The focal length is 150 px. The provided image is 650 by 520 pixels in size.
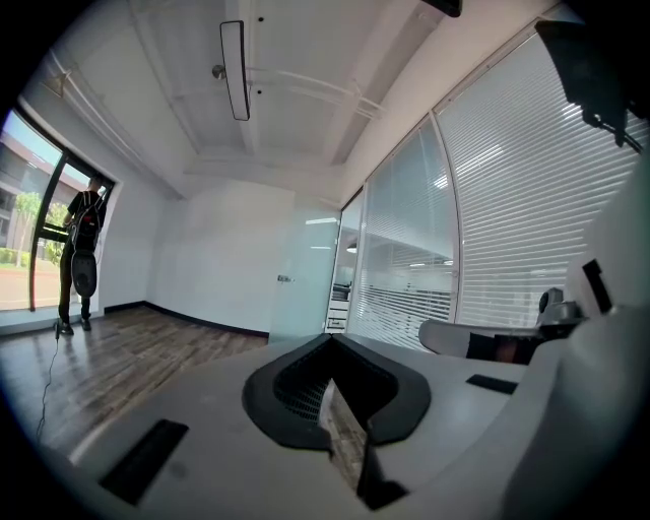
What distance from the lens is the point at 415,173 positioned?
942mm

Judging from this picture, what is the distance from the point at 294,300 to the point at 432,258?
1.925 m

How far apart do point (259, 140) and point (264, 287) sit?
267.2cm

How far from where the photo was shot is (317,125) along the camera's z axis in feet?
6.716

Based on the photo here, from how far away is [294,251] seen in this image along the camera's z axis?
2220 millimetres

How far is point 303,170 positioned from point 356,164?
3.560ft

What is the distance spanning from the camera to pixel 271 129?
2.089 meters

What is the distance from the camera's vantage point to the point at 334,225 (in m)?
2.548

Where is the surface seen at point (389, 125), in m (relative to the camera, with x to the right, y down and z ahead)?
(0.675, -1.456, 1.292)

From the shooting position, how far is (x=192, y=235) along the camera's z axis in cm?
201.9

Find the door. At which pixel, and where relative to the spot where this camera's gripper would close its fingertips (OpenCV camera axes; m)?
(305, 276), offset (-0.344, 0.220, 2.177)

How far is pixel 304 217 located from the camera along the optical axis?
2.290 metres

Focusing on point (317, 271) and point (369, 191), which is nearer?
point (369, 191)

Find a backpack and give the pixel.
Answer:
(86,221)

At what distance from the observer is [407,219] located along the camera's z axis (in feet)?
3.283

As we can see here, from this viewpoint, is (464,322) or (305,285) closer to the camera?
(464,322)

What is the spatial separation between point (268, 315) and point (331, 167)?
298.7 centimetres

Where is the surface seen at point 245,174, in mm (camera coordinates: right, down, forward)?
(-1465, -1510, 2343)

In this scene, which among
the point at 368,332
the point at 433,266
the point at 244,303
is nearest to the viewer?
the point at 433,266
